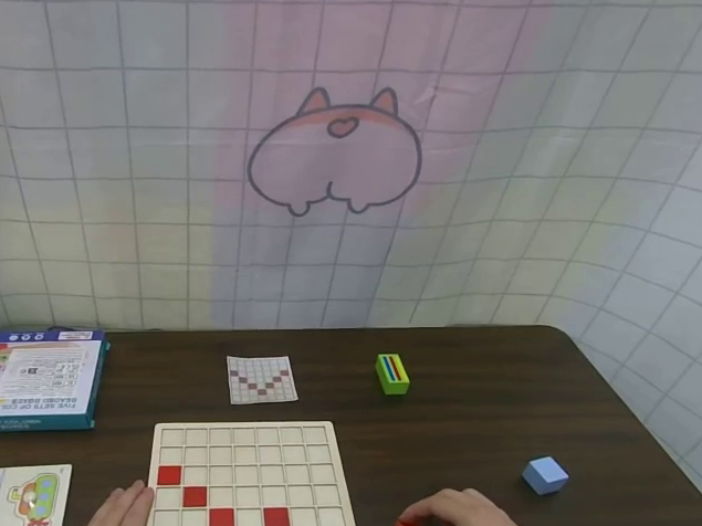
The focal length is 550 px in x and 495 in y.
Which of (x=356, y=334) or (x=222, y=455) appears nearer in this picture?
(x=222, y=455)

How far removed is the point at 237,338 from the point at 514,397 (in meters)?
0.399

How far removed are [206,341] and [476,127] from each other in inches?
18.99

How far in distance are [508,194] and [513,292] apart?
0.205 m

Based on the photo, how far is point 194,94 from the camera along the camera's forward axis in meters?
0.609

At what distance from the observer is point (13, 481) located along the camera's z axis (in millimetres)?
537

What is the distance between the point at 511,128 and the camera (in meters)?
0.722

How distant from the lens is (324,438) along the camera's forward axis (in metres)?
0.673

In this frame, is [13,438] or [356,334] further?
[356,334]

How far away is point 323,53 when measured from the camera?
61.4cm

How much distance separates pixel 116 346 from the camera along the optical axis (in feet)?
2.580

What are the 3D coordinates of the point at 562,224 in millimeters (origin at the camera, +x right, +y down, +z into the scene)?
(288, -57, 855)

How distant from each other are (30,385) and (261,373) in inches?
12.16

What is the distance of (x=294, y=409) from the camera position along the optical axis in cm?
71.6

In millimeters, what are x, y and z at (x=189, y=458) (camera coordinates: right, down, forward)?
(-186, 255, 611)

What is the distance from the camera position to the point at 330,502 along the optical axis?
1.958 feet

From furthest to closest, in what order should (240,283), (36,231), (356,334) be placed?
(356,334) → (240,283) → (36,231)

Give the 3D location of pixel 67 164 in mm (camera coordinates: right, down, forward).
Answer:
(-338, -135, 622)

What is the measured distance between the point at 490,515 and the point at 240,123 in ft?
1.686

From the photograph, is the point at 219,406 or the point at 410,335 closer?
the point at 219,406

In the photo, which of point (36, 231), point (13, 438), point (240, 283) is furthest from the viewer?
point (240, 283)

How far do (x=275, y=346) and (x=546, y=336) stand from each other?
44.0cm

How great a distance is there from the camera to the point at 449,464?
26.34 inches
